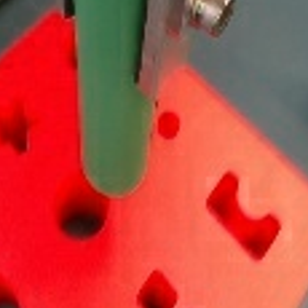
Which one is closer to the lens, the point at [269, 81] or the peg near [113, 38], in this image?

The peg near [113, 38]

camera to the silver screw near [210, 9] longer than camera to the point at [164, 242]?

No

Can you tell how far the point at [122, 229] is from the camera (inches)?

Around 10.2 in

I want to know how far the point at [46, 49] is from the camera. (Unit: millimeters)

Around 304 mm

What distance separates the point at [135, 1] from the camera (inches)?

Around 4.7 in

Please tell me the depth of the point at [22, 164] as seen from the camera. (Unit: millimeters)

Around 267 mm

